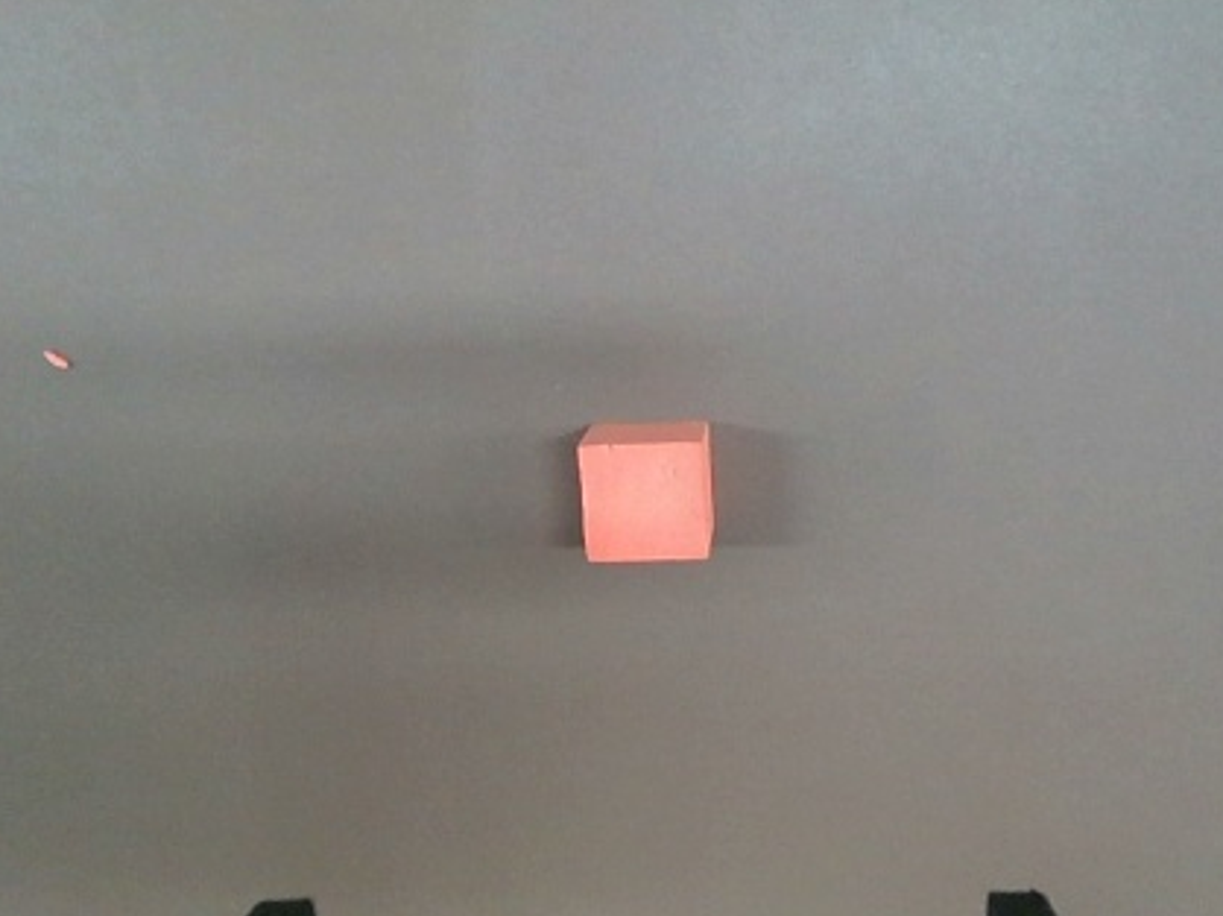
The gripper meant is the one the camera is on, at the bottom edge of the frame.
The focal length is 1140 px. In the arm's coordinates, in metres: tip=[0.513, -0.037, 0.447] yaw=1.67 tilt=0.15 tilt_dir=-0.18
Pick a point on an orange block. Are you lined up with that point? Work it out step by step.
Orange block: pixel (648, 496)
Spot straight below the gripper: (736, 390)
Offset right in the picture ≈ -0.042 m
Offset up in the picture ≈ -0.042 m
Picture right, in the arm's axes = (cos(yaw), sin(yaw)) = (cos(1.67), sin(1.67)) = (-0.099, 0.995)
Picture up, in the arm's axes = (-sin(yaw), cos(yaw)) = (-0.995, -0.099)
Move = offset right × picture right + offset up × picture up = -0.042 × (-0.099, 0.995) + (-0.042) × (-0.995, -0.099) = (0.046, -0.038) m
New position = tip + move = (0.513, -0.037) + (0.046, -0.038) = (0.559, -0.075) m
Length of the move = √(0.046² + (-0.038)²) = 0.060 m
Lined up (within 0.02 m)? 0.060 ≥ 0.02, so no
